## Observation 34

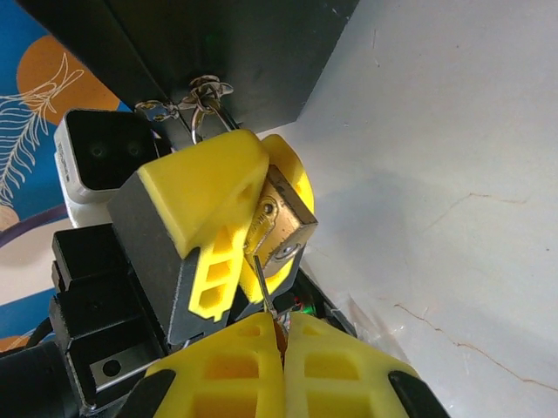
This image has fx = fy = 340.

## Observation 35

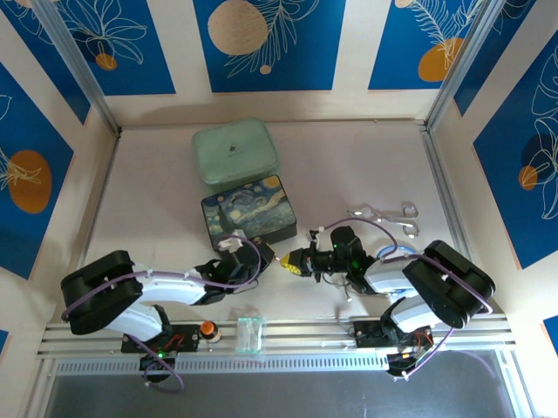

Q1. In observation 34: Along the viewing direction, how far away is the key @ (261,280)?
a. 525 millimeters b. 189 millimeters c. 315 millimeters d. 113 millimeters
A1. d

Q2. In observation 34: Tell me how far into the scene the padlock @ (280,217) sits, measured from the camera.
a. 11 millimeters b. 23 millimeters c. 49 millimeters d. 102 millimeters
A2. d

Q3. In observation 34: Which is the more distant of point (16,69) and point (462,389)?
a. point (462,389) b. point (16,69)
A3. b

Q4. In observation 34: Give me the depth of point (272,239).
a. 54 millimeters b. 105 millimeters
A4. b

